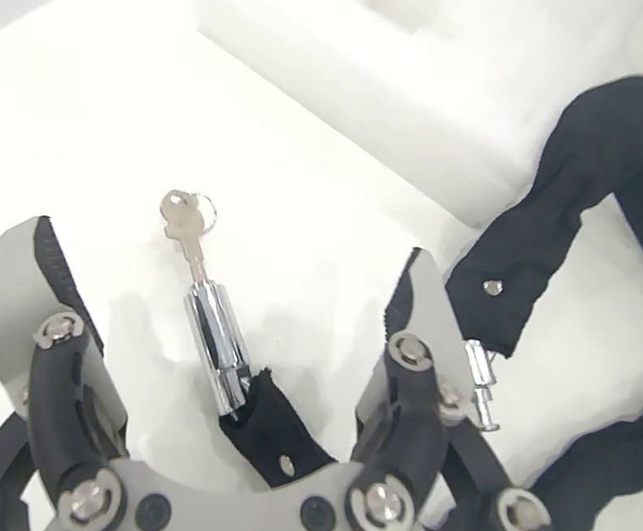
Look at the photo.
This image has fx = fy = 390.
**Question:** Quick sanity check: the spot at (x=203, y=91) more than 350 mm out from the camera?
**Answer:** nope

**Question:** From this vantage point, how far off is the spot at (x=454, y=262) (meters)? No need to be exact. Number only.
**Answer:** 0.21

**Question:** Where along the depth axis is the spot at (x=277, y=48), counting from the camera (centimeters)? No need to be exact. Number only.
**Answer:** 21

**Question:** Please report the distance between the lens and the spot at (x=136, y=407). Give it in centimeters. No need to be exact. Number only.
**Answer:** 16

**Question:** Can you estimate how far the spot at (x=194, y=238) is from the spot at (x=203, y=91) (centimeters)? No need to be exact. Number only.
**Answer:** 10

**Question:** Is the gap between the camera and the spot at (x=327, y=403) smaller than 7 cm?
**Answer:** nope

